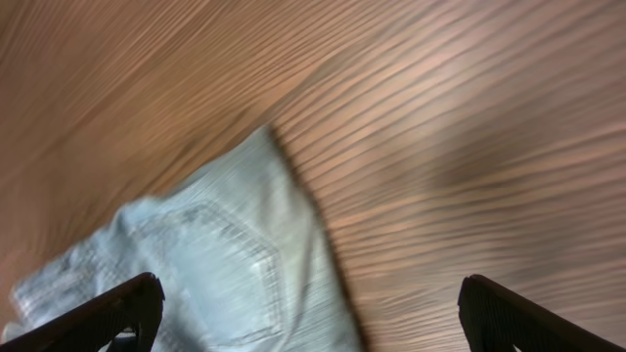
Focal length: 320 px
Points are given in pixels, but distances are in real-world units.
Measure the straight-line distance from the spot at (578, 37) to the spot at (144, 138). 14.5 inches.
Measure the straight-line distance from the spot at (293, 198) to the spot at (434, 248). 4.5 inches.
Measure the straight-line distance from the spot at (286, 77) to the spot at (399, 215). 5.6 inches.
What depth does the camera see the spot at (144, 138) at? 13.2 inches.
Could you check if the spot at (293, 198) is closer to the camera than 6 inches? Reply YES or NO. NO.
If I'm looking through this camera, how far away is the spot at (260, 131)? 10.5 inches.
